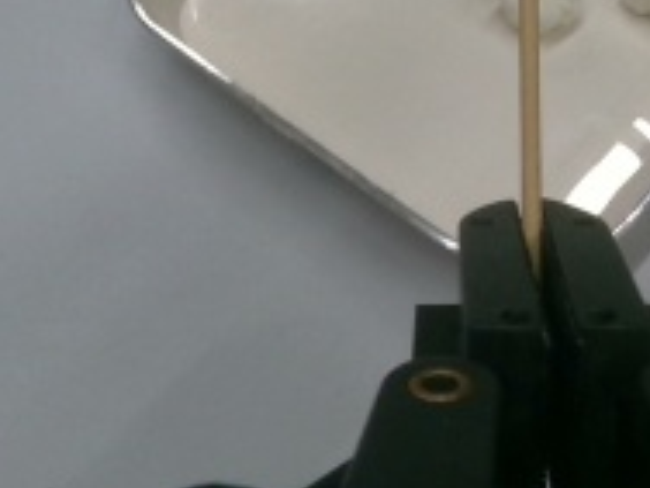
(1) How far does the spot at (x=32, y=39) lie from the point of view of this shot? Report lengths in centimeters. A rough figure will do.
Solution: 22
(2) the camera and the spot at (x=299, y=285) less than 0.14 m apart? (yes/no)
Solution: No
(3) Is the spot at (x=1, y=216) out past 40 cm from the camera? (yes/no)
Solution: No
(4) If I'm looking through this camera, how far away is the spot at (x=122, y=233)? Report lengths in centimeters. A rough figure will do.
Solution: 19
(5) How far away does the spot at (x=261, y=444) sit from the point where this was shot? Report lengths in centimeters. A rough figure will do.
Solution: 16
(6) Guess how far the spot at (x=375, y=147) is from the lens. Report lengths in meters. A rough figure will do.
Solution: 0.19
